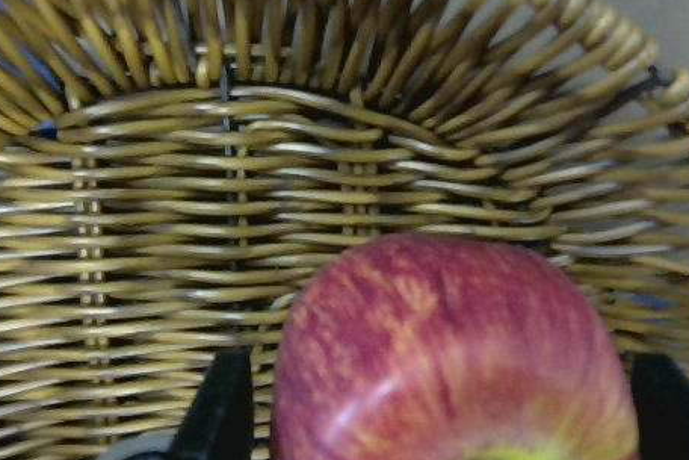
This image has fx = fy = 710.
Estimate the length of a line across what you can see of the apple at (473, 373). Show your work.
Physical span ≈ 5.8 cm
Endpoints: (275, 373), (624, 373)
Span in pixels = 624 - 275 = 349 px
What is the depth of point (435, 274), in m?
0.116
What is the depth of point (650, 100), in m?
0.139
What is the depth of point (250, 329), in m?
0.177
